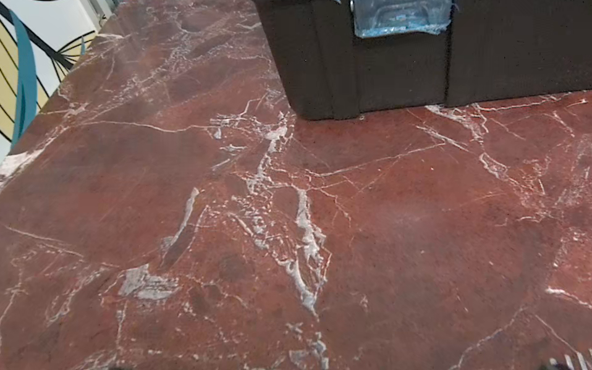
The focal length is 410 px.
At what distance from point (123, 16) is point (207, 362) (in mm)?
329

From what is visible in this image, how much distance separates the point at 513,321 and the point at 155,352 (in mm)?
156

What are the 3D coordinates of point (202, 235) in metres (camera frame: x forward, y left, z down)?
(0.231, 0.048, 0.024)

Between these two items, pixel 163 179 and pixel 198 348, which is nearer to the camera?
pixel 198 348

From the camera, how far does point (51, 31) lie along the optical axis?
0.410 m

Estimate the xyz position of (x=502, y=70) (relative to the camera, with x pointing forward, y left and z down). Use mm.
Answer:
(220, -117, -61)

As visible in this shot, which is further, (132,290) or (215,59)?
(215,59)

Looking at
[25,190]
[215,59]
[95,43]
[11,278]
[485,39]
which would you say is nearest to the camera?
[485,39]

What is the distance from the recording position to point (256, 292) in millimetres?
204

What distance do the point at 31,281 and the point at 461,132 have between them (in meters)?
0.247

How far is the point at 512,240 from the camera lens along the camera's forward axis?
0.626 feet

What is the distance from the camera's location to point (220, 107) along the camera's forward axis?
29.2cm

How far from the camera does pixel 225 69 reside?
1.040 ft

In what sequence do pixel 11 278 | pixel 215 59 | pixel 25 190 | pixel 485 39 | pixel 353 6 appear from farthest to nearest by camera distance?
pixel 215 59 > pixel 25 190 > pixel 11 278 > pixel 485 39 > pixel 353 6

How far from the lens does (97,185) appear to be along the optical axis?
0.883 ft

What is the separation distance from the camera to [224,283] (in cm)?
21.1

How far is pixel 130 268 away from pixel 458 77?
0.203m

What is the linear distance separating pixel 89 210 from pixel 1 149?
0.550 feet

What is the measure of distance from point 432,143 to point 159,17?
0.923 feet

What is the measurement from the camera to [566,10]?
0.186 metres

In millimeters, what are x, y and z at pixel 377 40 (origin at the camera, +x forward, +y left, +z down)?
(207, -43, -71)

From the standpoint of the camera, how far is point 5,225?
264 millimetres

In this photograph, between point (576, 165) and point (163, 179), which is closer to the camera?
point (576, 165)
